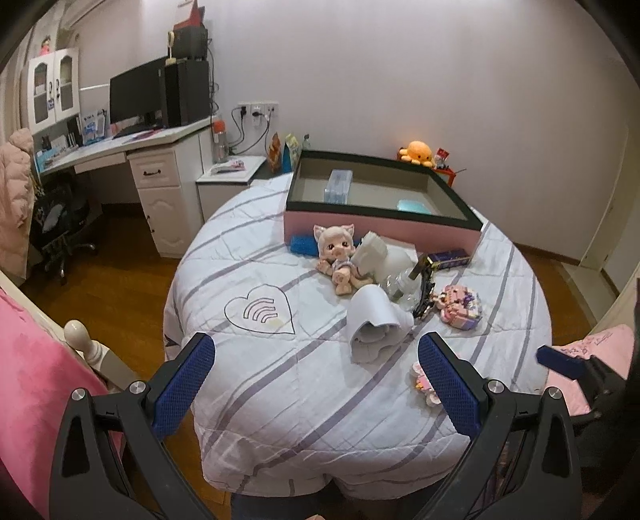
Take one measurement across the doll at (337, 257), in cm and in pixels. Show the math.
Physical size ≈ 4.4 cm
Edge pixels: (316, 264), (354, 252)
Size in pixels = √((354 - 316)² + (264 - 252)²) = 40 px
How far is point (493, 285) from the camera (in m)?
0.276
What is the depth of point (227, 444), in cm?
16.9
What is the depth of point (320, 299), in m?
0.245
